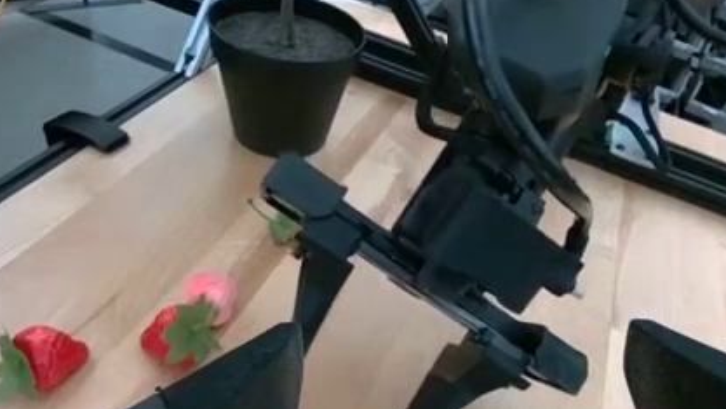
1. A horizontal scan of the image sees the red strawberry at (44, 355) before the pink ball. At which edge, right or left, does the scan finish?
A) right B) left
A
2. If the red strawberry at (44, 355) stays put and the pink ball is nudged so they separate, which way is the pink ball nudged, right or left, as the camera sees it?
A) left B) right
B
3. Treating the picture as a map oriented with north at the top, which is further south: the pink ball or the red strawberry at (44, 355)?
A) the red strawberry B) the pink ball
A
